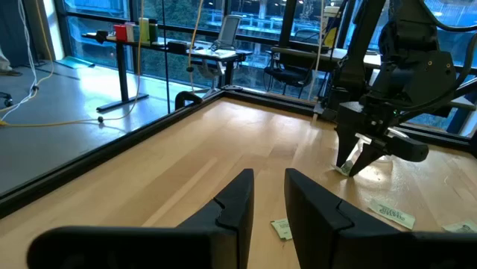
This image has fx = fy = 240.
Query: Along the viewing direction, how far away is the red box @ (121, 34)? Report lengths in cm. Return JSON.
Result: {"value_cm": 211.3}
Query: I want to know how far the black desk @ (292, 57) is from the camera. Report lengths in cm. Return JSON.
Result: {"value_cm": 105.8}
